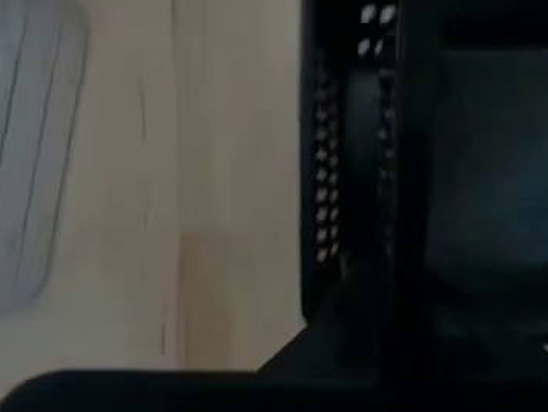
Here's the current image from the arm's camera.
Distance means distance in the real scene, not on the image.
distance point 169,49 to point 165,295: 0.11 m
point 132,103 range from camera: 0.23 m
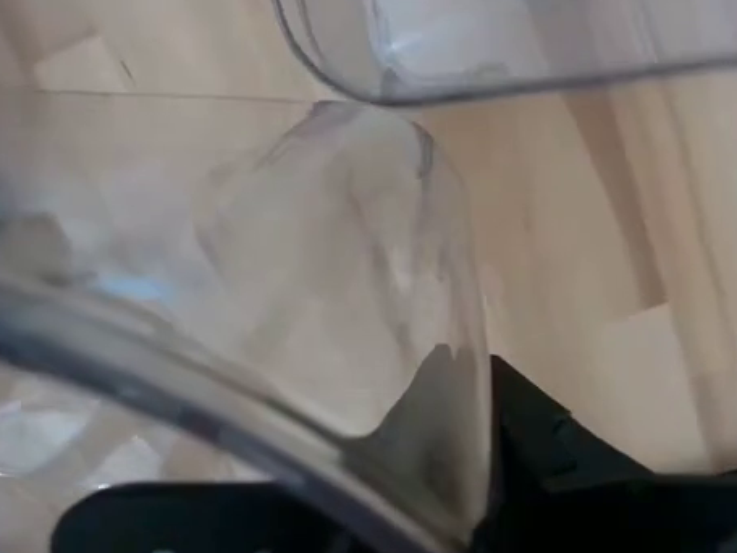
distance point 183,157 to point 610,241: 0.24 m
point 576,243 range from camera: 0.28 m
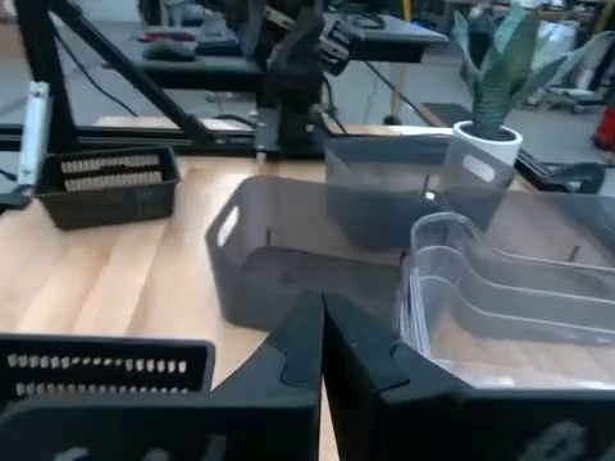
distance point 137,282 to point 64,352: 0.14 m
point 64,352 range from camera: 0.25 m
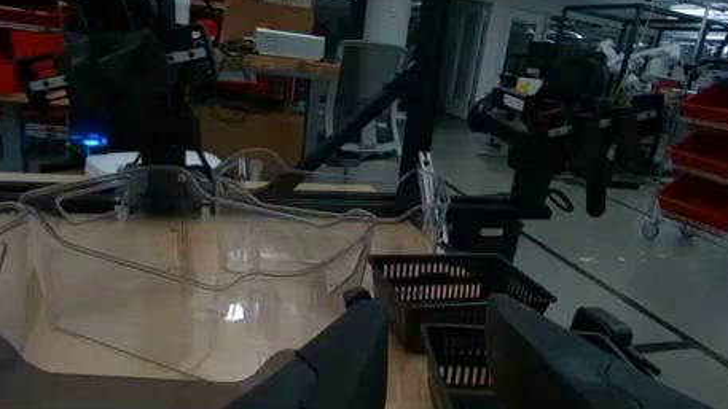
distance point 485,53 to point 421,362: 4.45 m
point 109,194 range from camera: 0.71 m
